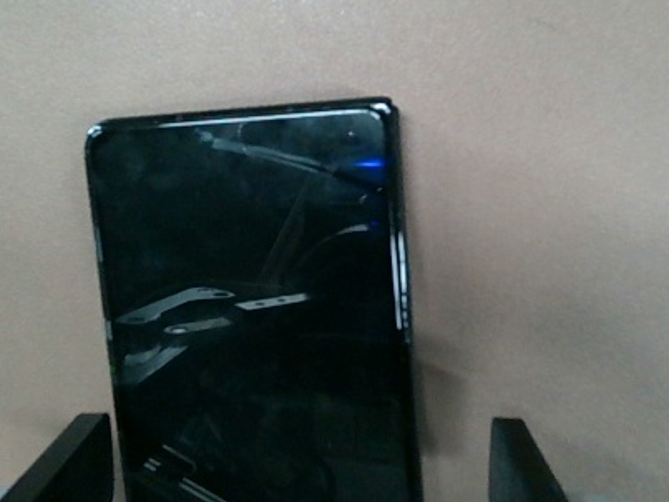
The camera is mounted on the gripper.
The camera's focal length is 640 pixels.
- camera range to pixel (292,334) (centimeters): 15.2
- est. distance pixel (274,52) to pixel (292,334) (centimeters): 6.6
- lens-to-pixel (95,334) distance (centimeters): 16.7
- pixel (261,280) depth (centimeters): 15.0
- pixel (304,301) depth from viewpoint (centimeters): 15.0
